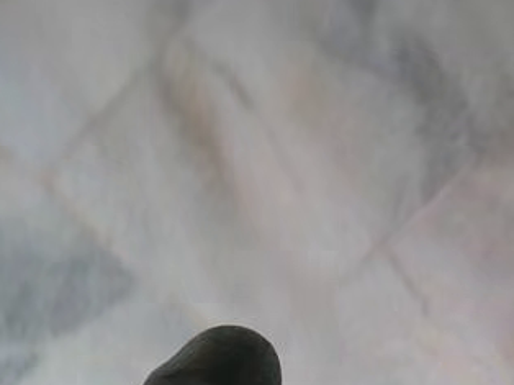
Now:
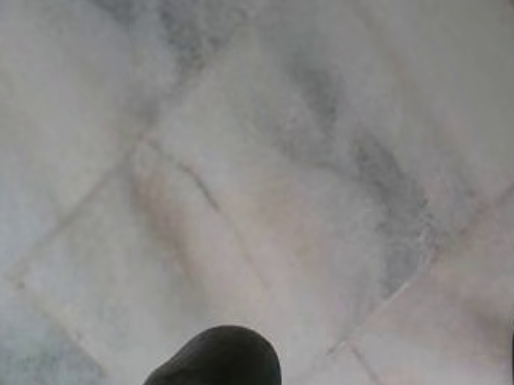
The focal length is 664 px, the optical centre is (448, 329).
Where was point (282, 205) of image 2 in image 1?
[319, 106]
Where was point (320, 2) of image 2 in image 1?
out of view
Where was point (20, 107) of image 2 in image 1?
[48, 1]
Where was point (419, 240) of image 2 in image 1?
[460, 143]
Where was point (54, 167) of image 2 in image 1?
[84, 65]
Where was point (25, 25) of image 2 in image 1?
out of view
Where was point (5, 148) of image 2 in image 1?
[33, 44]
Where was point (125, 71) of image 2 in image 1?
out of view
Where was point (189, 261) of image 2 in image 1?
[222, 164]
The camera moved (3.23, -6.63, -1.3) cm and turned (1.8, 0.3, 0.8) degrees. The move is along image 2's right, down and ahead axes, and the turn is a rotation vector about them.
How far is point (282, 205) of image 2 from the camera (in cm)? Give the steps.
Match in image 1: (319, 106)
Lens distortion: small
With the camera's turn undone = (319, 106) rotated by (-1.8, -0.3, -0.8) degrees = (314, 131)
Disparity in y = 131 - 205 = -74 px
Pixels from centre = 131 - 329 = -198 px
Depth = (focal length · move down - pixels from centre · move ahead) / disparity = (664 · (-6.63) - (-198) · (-1.3)) / (-74) = (-4402.32 - 257.4) / (-74) = -4659.72 / (-74) = 63.0 cm
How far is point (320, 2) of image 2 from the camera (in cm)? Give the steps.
Match in image 1: out of view, so can't triangulate
Depth ≈ 61.1 cm
